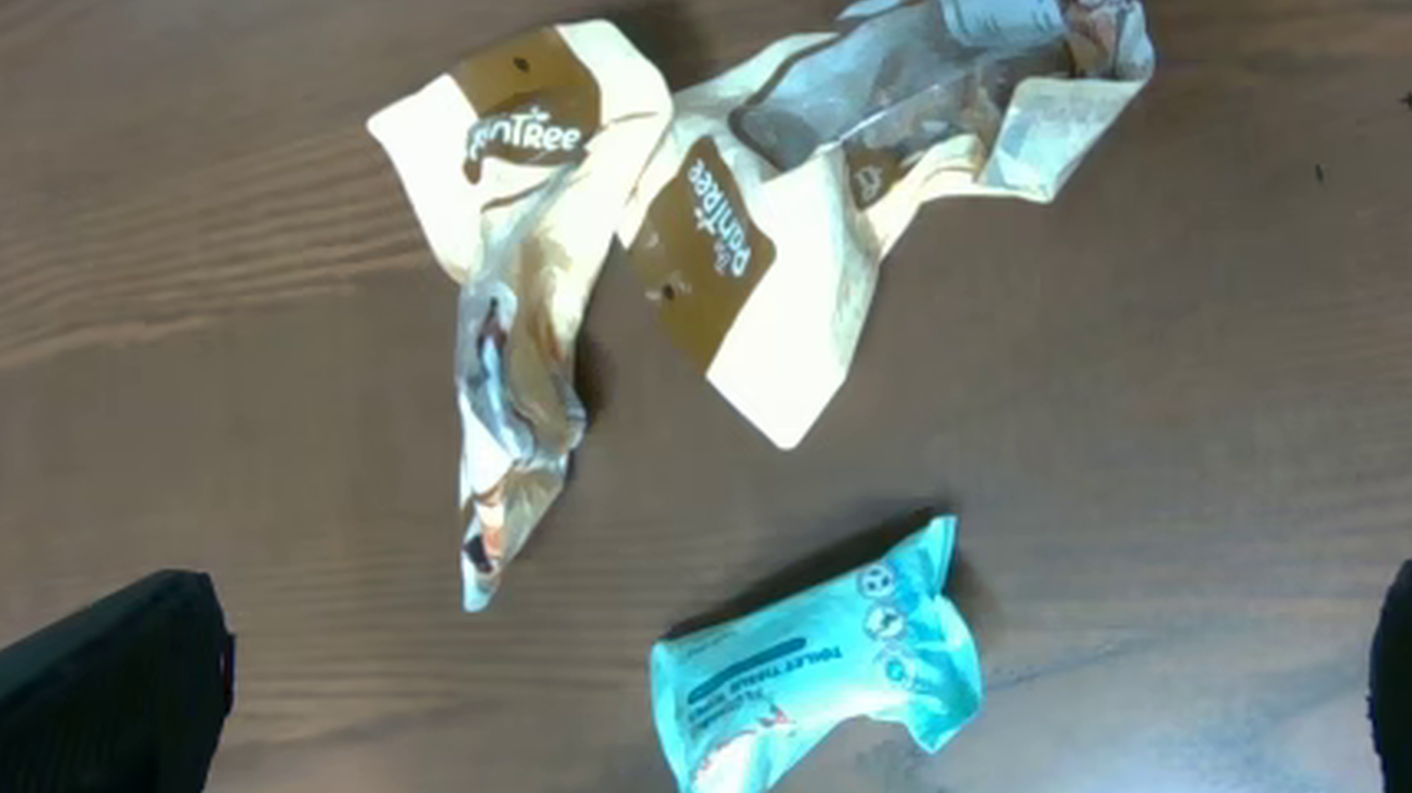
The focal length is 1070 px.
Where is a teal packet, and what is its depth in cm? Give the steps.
Location: (860, 649)
Endpoints: (670, 756), (961, 625)
Span in the image = sqrt((961 - 670)**2 + (756 - 625)**2) = 319 px
True span ~ 10.8 cm
Distance from the camera = focal length * true span / span in the image = 1070 * 10.8 / 319 = 36.2 cm
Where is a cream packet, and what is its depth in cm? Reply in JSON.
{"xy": [956, 97], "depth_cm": 37.4}
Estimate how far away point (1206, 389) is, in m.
0.36
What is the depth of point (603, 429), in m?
0.43
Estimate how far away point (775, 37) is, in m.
0.45
